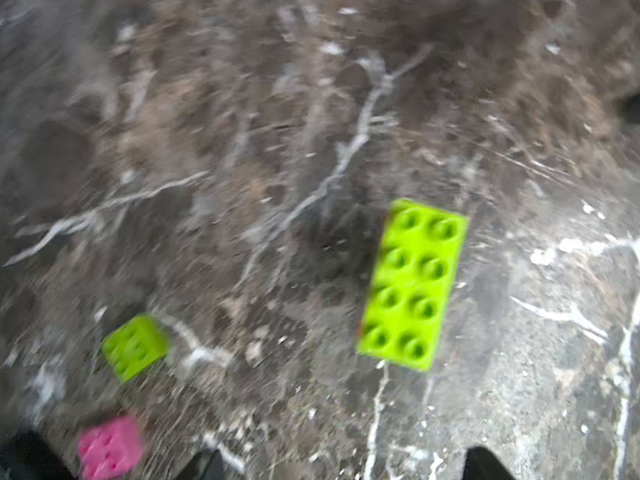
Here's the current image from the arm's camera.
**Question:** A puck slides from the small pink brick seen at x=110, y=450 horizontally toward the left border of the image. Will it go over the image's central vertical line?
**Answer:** No

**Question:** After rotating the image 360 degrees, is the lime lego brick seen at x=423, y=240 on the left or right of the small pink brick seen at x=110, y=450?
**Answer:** Right

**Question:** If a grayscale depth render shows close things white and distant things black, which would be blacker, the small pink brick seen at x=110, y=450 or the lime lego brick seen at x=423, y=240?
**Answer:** The small pink brick

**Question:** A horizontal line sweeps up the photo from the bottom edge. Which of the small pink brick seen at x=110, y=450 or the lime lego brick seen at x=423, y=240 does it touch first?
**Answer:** The small pink brick

